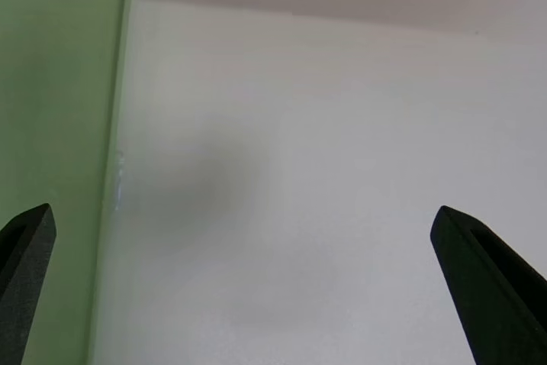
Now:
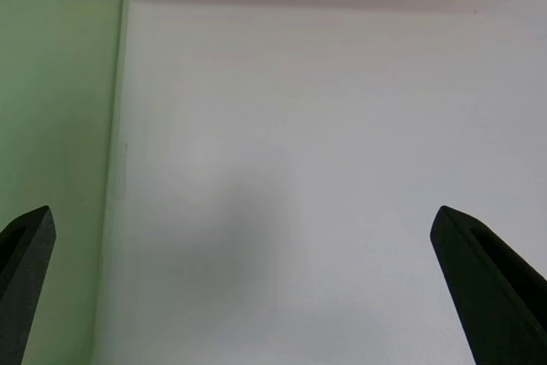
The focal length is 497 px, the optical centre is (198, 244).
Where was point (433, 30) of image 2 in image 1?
[437, 48]
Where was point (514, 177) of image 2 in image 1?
[500, 203]
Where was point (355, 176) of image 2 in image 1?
[350, 195]
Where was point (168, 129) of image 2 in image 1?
[168, 139]
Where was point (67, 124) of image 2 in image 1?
[63, 128]
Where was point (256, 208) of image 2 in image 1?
[252, 224]
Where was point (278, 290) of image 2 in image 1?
[269, 306]
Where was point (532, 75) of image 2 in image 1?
[527, 102]
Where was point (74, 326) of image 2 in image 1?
[69, 336]
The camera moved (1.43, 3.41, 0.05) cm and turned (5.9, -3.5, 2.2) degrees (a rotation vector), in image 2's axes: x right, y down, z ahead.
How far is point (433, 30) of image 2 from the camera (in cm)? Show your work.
In image 1: (437, 48)
Lens distortion: small
Corrected for the turn = (437, 48) rotated by (-5.9, 3.5, -2.2) degrees = (459, 91)
Shift in y = 91 − 30 = 61 px
Pixels from centre = 91 − 244 = -153 px
Depth = (focal length × move down − pixels from centre × move ahead) / shift = (497 × 3.41 − (-153) × 0.05) / 61 = (1694.77 − (-7.65)) / 61 = 1702.42 / 61 = 27.9 cm
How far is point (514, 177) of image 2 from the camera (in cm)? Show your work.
In image 1: (500, 203)
Lens distortion: small
Corrected for the turn = (500, 203) rotated by (-5.9, 3.5, -2.2) degrees = (541, 241)
Shift in y = 241 − 177 = 64 px
Pixels from centre = 241 − 244 = -3 px
Depth = (focal length × move down − pixels from centre × move ahead) / shift = (497 × 3.41 − (-3) × 0.05) / 64 = (1694.77 − (-0.15)) / 64 = 1694.92 / 64 = 26.5 cm
